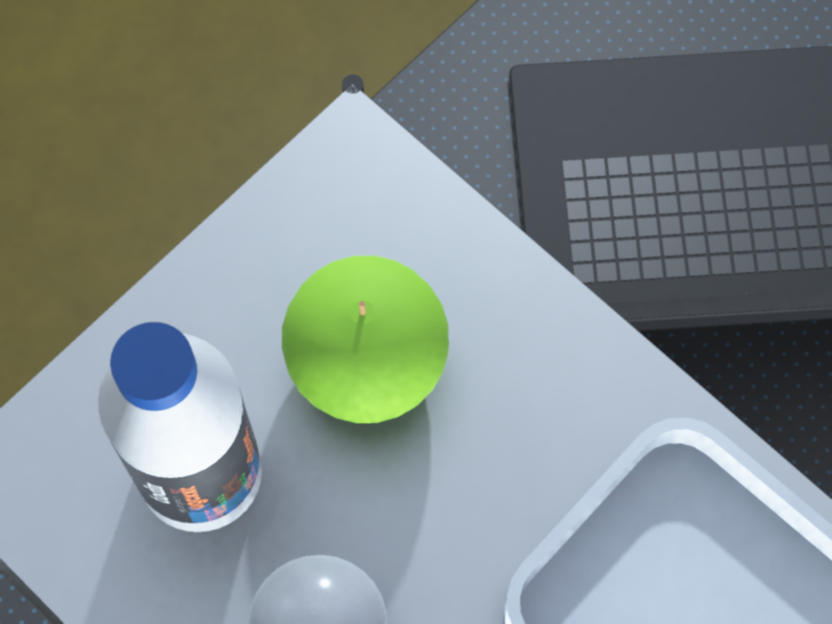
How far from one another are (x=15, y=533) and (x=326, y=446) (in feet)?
0.456

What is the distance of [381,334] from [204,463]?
0.317 ft

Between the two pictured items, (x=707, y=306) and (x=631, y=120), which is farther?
(x=631, y=120)

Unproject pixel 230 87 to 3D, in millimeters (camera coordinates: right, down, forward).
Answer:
(-231, -278, 2288)

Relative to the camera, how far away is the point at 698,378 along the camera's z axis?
1.502 meters

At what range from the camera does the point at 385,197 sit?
84.8 cm

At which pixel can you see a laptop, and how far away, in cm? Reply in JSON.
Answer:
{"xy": [683, 182], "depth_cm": 154.8}

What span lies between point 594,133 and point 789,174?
0.549 ft

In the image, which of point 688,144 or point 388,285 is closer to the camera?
point 388,285

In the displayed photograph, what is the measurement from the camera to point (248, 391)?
2.678 feet

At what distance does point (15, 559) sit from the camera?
791mm

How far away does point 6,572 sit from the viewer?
95.7 cm

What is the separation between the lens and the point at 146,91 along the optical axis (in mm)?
2287

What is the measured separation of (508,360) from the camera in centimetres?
82.0

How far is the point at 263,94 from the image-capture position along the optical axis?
7.496ft

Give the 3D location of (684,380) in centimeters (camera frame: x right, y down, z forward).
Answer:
(11.9, 3.0, 81.7)

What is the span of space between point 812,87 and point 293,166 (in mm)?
836

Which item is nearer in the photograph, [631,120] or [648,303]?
[648,303]
